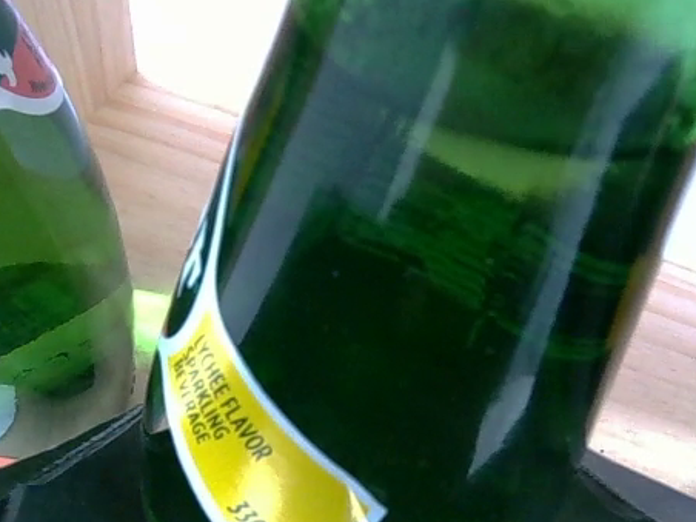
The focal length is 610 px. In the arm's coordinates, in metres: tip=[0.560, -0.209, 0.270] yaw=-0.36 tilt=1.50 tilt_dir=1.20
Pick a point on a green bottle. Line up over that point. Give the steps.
Green bottle: at (0, 297)
Spot straight below the gripper: (313, 471)
Error right in the picture ~ -0.065 m
Error up in the picture ~ -0.005 m (measured parallel to the ground, though from here the point appears above the landing spot)
Picture right, in the arm's axes = (cos(yaw), sin(yaw)) = (cos(-0.36), sin(-0.36)) = (0.936, -0.352)
Picture up, in the arm's axes = (-sin(yaw), cos(yaw)) = (0.352, 0.936)
Move = error right * picture right + error up * picture up = -0.065 * (0.936, -0.352) + (-0.005) * (0.352, 0.936) = (-0.063, 0.018) m
Target = tip + move = (0.560, -0.209) + (-0.063, 0.018) = (0.497, -0.191) m
Distance to move = sqrt((-0.063)**2 + 0.018**2) = 0.066 m
Lined up already (within 0.02 m)? 0.066 >= 0.02, so no
